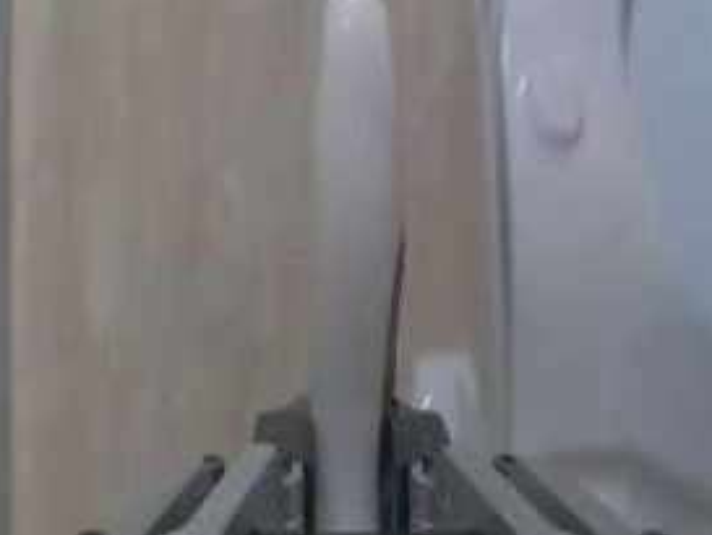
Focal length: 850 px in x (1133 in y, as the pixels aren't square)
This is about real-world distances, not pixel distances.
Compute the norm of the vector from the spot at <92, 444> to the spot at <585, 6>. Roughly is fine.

about 58 centimeters

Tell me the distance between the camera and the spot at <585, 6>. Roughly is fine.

about 57 centimeters

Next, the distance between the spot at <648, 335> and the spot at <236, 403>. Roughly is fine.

about 46 centimeters

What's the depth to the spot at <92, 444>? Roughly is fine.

about 87 centimeters

